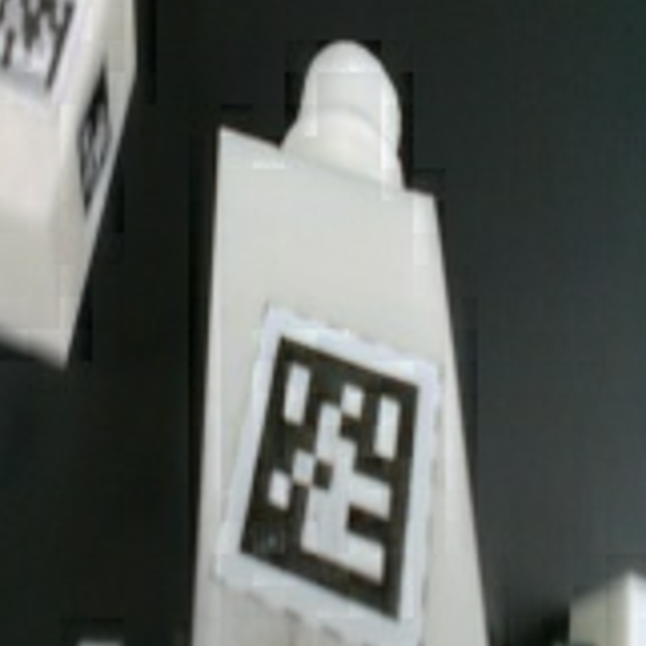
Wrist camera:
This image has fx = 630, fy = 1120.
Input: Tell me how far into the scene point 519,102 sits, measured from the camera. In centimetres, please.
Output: 23 cm.
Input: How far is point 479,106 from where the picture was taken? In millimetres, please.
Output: 222 mm.
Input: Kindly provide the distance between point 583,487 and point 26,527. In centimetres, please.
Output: 16 cm.
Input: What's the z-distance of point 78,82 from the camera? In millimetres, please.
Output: 168 mm.
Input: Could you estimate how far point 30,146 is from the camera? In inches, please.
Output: 6 in.
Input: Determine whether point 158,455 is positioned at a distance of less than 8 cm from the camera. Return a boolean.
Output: False
